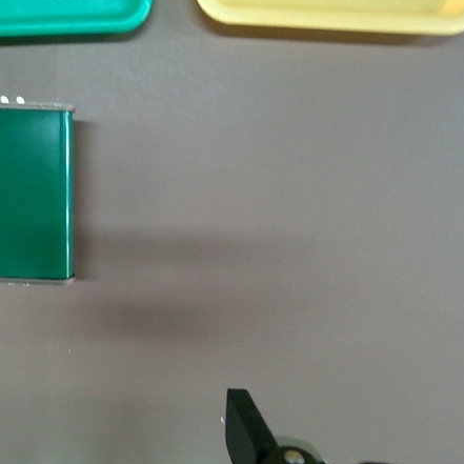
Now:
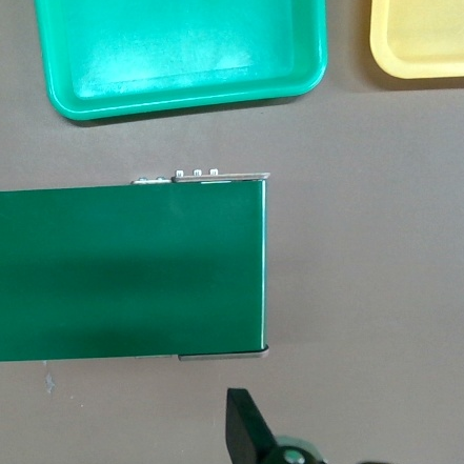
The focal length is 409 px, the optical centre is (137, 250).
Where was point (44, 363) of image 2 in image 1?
out of view
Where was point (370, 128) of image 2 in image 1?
[204, 74]
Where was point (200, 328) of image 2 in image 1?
[6, 252]
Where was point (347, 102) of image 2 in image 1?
[181, 45]
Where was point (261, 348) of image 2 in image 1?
[66, 277]
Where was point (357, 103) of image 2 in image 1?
[191, 47]
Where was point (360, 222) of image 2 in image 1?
[191, 168]
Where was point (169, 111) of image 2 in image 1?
[5, 40]
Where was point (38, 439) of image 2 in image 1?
out of view
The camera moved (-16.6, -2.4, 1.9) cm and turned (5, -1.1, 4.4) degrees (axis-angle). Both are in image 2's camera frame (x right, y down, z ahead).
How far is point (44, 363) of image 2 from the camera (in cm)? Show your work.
Same point in image 1: out of view, so can't triangulate
Estimated depth ≈ 43.6 cm
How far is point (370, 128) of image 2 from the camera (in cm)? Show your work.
Same point in image 1: (204, 74)
Lens distortion: small
Corrected for the turn = (204, 74) rotated by (-5, 1.1, -4.4) degrees = (198, 110)
Parallax in x = 198 − 370 = -172 px
Pixels from centre = 198 − 137 = 61 px
Depth = (focal length × move right − pixels from centre × move ahead) / parallax = (409 × (-16.6) − 61 × 1.9) / (-172) = (-6789.4 − 115.9) / (-172) = -6905.3 / (-172) = 40.1 cm
